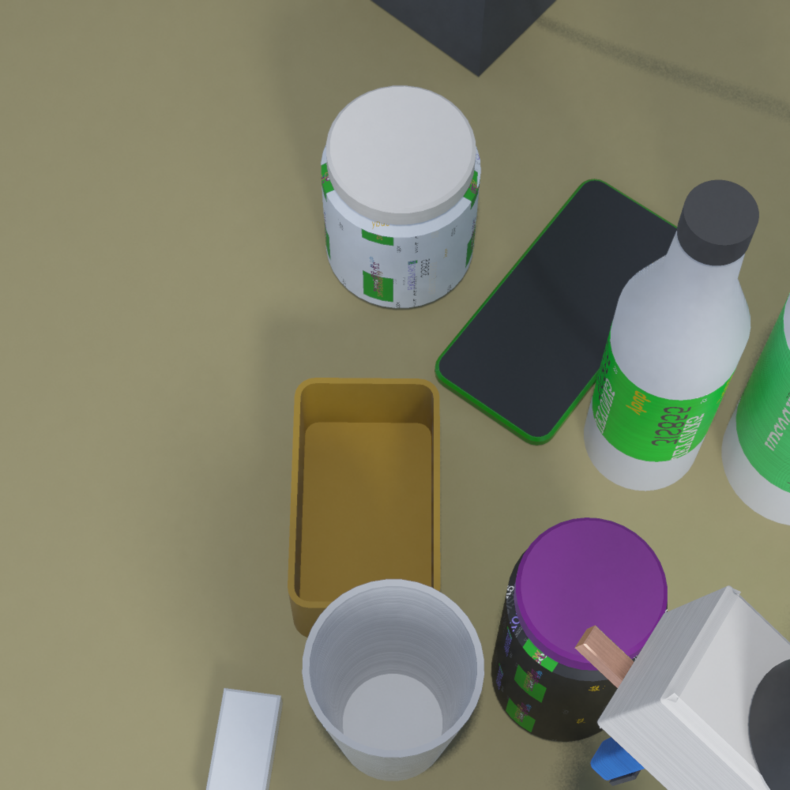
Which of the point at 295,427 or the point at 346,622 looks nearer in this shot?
the point at 346,622

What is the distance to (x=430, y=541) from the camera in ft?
2.78

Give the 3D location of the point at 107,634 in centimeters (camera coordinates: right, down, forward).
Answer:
(-14.3, 11.9, 83.0)

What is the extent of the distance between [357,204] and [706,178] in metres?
0.23

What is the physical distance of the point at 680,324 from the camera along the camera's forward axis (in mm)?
715

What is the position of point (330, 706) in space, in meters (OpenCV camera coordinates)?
(-0.030, 0.143, 0.770)

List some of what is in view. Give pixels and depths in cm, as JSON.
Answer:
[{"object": "phone", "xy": [554, 314], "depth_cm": 89.5}, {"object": "jar", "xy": [556, 614], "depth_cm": 69.0}]

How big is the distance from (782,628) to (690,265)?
0.784 ft

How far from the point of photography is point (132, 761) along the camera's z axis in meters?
0.81

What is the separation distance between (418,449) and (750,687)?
37.9 cm

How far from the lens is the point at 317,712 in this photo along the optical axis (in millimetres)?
705

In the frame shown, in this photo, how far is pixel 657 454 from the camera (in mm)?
817

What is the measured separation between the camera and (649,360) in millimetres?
736

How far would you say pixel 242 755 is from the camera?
78.7cm

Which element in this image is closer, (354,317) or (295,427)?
(295,427)

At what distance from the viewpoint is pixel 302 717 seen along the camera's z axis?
814mm

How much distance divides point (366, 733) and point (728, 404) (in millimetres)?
258

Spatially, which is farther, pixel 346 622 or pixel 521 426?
pixel 521 426
